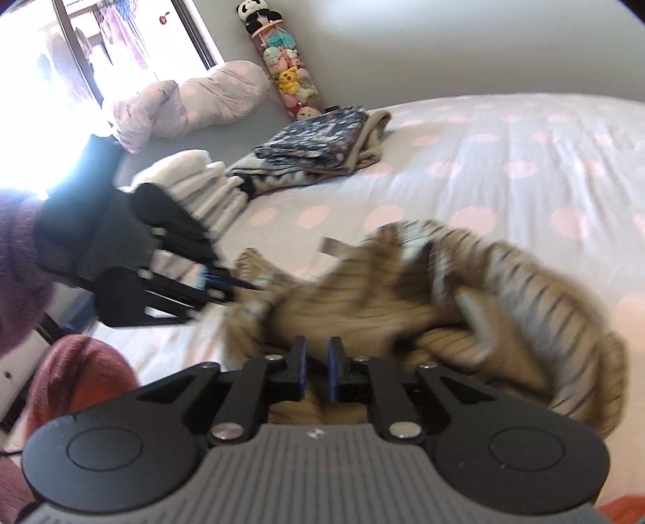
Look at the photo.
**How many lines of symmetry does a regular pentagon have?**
A regular pentagon has five lines of symmetry.

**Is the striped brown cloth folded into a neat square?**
No, it's crumpled.

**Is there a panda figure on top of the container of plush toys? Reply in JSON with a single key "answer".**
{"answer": "yes"}

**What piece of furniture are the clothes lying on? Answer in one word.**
Bed

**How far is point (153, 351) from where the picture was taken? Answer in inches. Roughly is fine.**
Looks like 18 inches.

